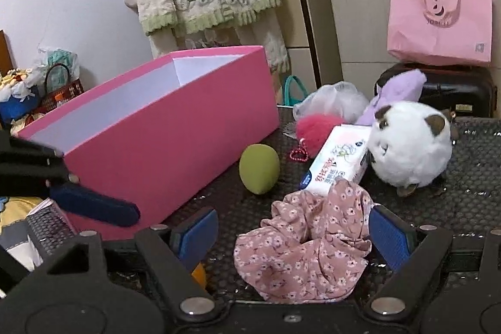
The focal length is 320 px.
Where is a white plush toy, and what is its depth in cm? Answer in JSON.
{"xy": [410, 143], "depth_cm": 24.1}
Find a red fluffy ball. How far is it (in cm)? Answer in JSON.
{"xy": [314, 128], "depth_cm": 33.4}
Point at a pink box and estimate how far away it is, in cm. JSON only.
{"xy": [150, 135], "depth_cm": 27.0}
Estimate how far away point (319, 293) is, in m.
0.172
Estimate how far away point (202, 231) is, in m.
0.116
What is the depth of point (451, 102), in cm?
79.7
